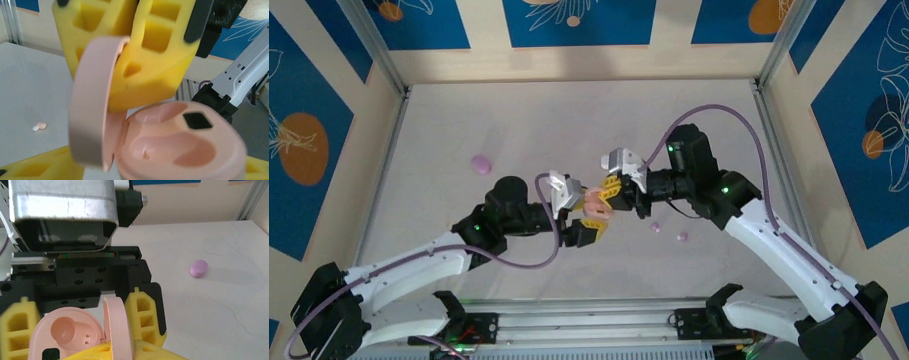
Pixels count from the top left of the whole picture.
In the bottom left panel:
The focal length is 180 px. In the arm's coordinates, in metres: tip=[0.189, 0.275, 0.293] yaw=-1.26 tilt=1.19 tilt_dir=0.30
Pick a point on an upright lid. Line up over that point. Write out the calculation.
Upright lid: at (116, 330)
Where the gripper would land: (126, 348)
Offset right in the image ≈ -0.006 m
Offset up in the image ≈ -0.001 m
Image right, in the arm's axes = (cos(yaw), sin(yaw)) = (cos(-1.26), sin(-1.26)) = (0.306, -0.952)
Image up, in the arm's axes = (-sin(yaw), cos(yaw)) = (0.952, 0.306)
Move = offset right × image right + offset up × image up = -0.006 × (0.306, -0.952) + (-0.001) × (0.952, 0.306) = (-0.003, 0.005) m
New position = tip + move = (0.189, 0.275) + (-0.003, 0.005) = (0.186, 0.280) m
Length of the move = √((-0.003)² + 0.005²) = 0.006 m
Lined up to begin with (within 0.02 m)? 0.006 < 0.02, so yes
